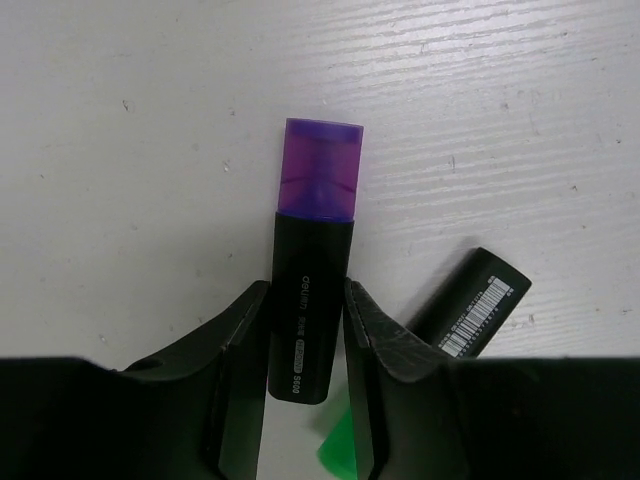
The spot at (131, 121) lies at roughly 14.2 centimetres from the camera.
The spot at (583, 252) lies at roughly 14.3 centimetres from the camera.
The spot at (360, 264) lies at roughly 14.9 centimetres from the camera.
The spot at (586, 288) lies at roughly 14.6 centimetres from the camera.
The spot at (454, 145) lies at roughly 13.8 centimetres from the camera.
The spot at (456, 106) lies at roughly 13.5 centimetres from the camera.
